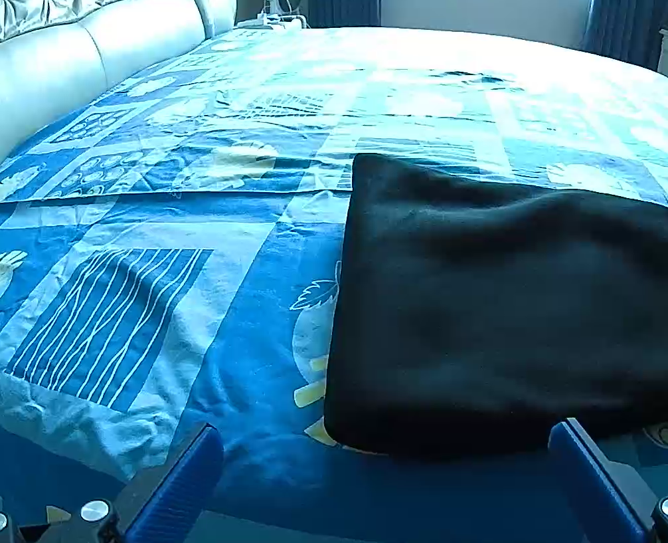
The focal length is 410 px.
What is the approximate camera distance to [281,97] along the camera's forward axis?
678mm

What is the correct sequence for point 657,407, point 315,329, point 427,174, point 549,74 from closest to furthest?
point 657,407, point 315,329, point 427,174, point 549,74

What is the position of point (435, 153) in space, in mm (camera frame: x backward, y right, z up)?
(-451, 115, 138)

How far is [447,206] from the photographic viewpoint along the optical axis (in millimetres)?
276

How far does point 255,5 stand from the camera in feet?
7.196

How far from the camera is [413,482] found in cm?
17.7

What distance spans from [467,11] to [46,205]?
3.019 m

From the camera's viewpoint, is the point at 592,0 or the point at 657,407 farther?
the point at 592,0

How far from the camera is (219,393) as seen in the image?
225 mm

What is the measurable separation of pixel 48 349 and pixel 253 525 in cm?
21.6

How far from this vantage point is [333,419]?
177mm

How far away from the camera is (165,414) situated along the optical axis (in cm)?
21.9

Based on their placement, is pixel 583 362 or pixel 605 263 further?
pixel 605 263

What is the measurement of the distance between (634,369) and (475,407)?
94mm

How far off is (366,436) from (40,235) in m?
0.455

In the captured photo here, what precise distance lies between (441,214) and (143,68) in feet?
3.964

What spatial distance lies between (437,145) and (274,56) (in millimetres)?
753

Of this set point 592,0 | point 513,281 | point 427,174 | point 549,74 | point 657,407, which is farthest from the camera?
point 592,0

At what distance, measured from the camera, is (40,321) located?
0.286 meters

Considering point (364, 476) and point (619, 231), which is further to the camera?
point (619, 231)

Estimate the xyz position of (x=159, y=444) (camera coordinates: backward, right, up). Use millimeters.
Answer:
(-204, -103, -95)

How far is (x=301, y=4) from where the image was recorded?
2.450 metres

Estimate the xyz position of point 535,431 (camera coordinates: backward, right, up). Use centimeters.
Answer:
(-15.9, 9.1, -7.2)
